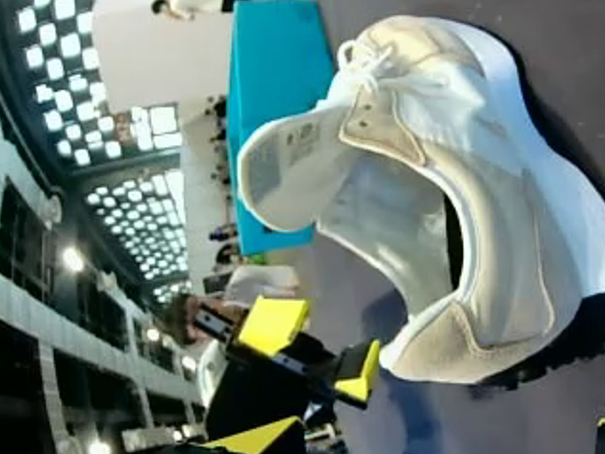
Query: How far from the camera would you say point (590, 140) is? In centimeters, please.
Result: 16.1cm
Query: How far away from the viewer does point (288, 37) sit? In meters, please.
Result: 0.576m
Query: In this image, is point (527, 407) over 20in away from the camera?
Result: no
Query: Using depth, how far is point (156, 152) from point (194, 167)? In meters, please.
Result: 0.834m
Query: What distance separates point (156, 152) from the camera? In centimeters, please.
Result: 670.8cm
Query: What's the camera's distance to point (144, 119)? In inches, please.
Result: 249.4in
